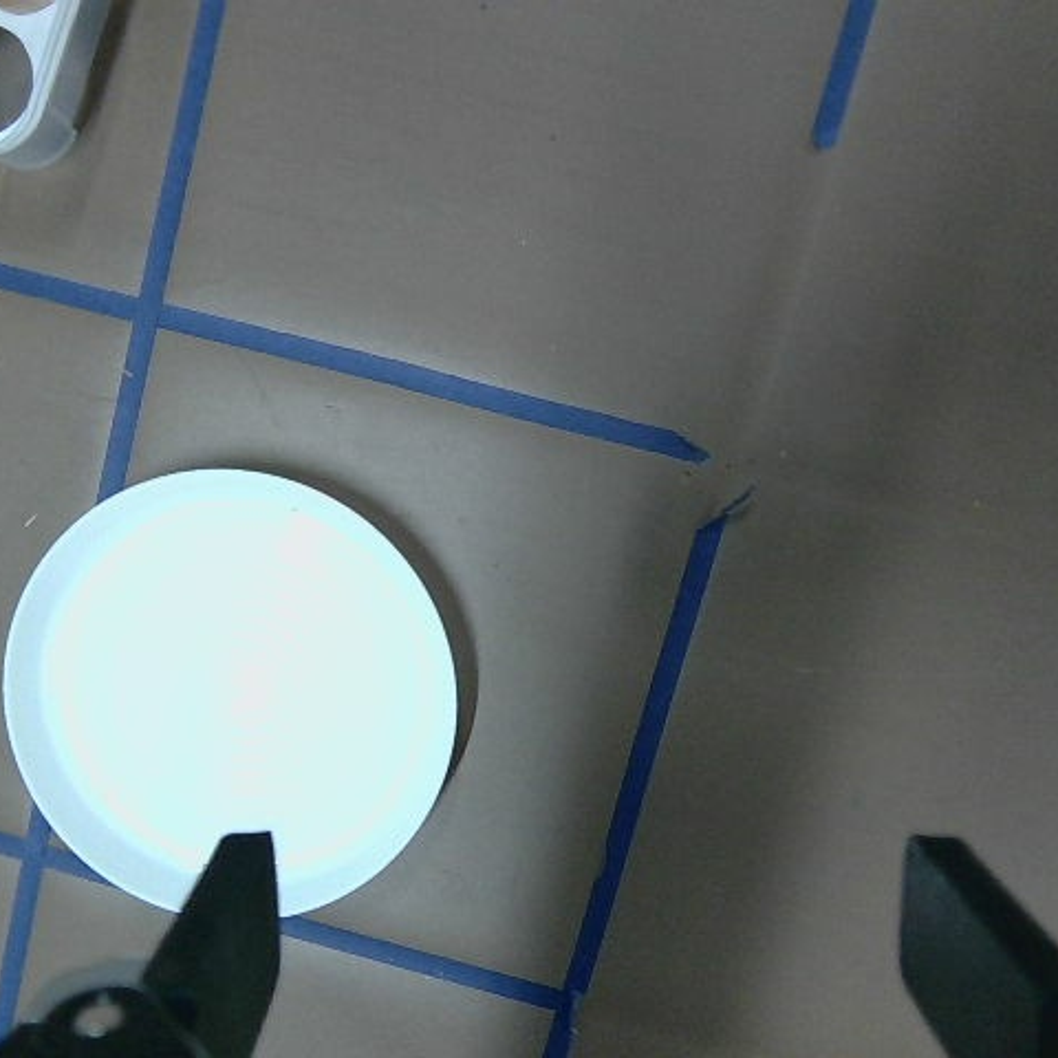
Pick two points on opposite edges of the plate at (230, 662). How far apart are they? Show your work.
Real size ≈ 18.4 cm
Edges: (5, 692), (455, 692)
Apparent size = 455 - 5 = 450 px
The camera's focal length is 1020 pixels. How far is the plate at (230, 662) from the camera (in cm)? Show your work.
Depth = focal length × real size / apparent size = 1020 × 18.4 / 450 = 41.7 cm
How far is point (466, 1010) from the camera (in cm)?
42.9
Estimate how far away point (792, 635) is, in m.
0.398
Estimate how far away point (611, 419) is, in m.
0.395
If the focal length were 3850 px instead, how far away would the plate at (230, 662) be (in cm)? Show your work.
Depth = focal length × real size / apparent size = 3850 × 18.4 / 450 = 157.4 cm
